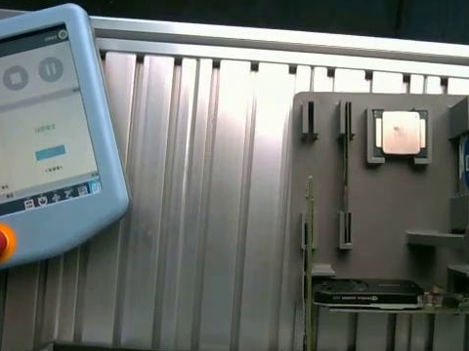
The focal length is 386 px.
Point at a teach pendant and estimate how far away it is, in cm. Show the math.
Location: (36, 126)
Edge pixels: (6, 18), (58, 253)
Size in pixels = sqrt((58 - 6)^2 + (253 - 18)^2) = 241 px
Actual size ≈ 22.9 cm
Depth = focal length * actual size / size in pixels = 386 * 22.9 / 241 = 36.7 cm
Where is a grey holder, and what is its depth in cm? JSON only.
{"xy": [388, 203], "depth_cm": 38.6}
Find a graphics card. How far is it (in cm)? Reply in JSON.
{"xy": [369, 292], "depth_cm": 31.2}
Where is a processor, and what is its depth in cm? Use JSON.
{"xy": [401, 134], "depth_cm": 37.5}
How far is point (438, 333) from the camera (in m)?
0.40
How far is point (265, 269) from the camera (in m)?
0.39
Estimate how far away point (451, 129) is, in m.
0.39
